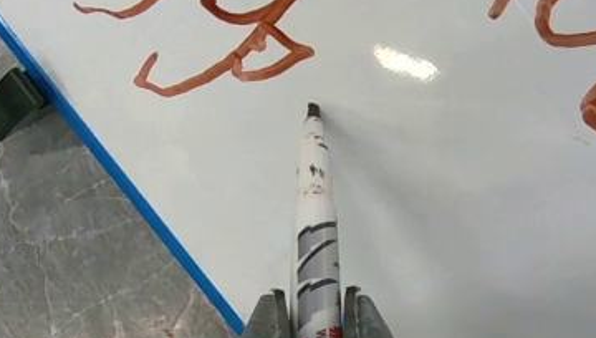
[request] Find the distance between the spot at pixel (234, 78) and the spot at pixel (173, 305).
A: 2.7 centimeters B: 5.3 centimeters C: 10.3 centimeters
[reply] C
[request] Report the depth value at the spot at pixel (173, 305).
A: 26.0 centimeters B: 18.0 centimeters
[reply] A
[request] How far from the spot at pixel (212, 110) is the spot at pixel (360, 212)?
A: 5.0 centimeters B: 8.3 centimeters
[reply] A
